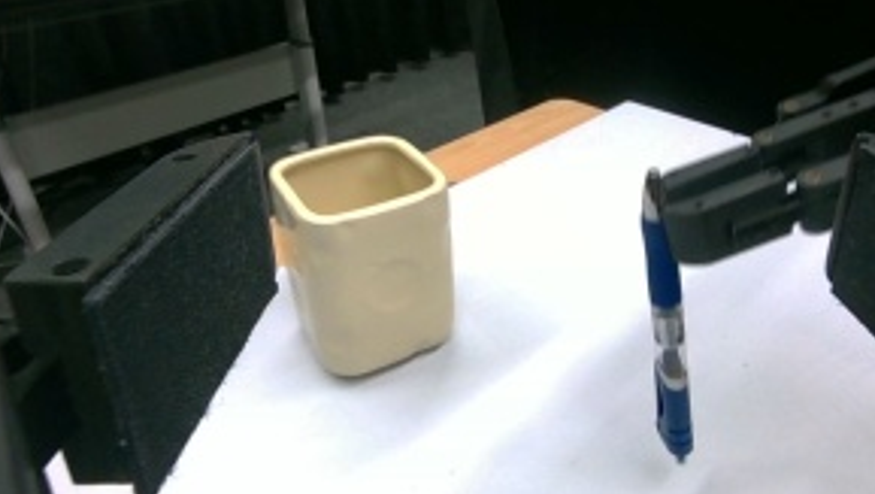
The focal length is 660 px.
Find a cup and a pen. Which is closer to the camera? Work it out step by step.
Cup: at (361, 189), depth ≈ 39.6 cm
Pen: at (658, 259), depth ≈ 22.8 cm
Depths: 22.8 < 39.6
Closer to the camera: pen
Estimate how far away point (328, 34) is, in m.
2.32
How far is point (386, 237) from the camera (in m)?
0.33
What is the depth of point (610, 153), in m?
0.62
